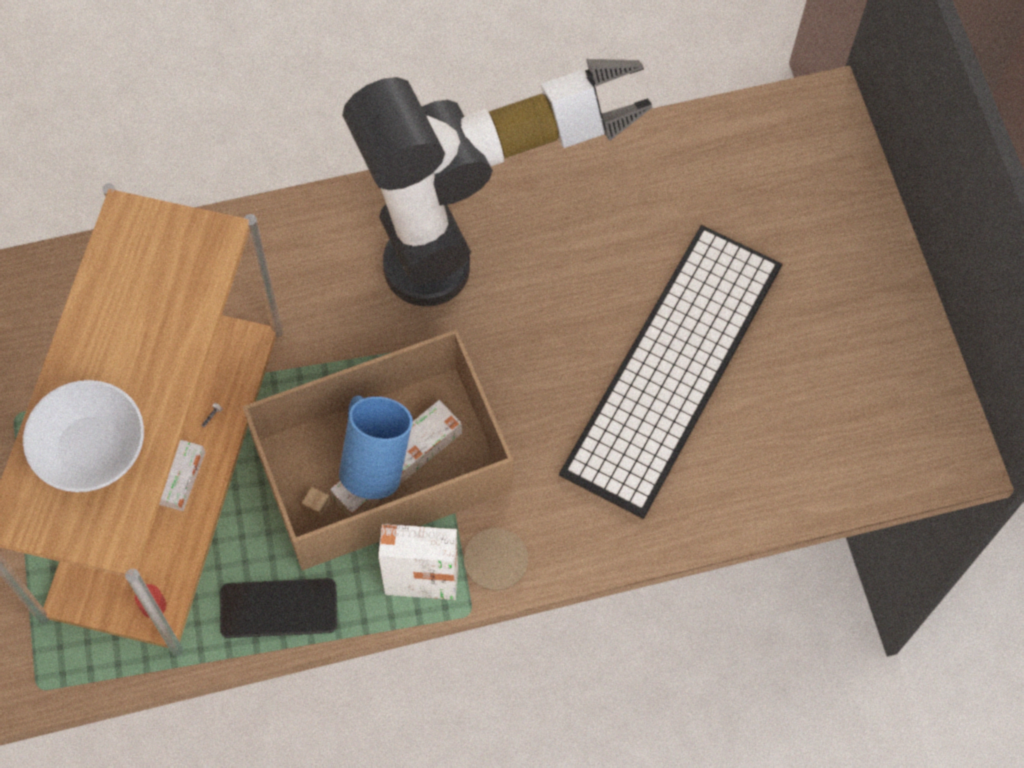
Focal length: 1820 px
- Would the phone @ column 278, row 608 make it through a 0.03 m-wide passage?
- No
- For a 0.23 m opening, is the bowl @ column 83, row 436 narrow enough?
- Yes
- In this image, is the mug @ column 374, row 447 narrower than 0.11 m?
- Yes
